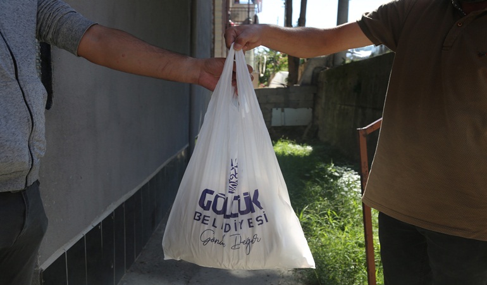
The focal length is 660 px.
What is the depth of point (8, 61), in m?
1.142
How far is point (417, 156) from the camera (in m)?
1.432
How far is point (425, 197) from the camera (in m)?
1.427
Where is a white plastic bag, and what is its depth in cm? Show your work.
Location: (234, 190)
Endpoints: (231, 48), (238, 268)
Apparent size = sqrt((238 - 231)**2 + (268 - 48)**2) = 220 px
Real size ~ 52.0 cm
Distance from the camera = focal length * real size / apparent size = 660 * 52.0 / 220 = 156.0 cm
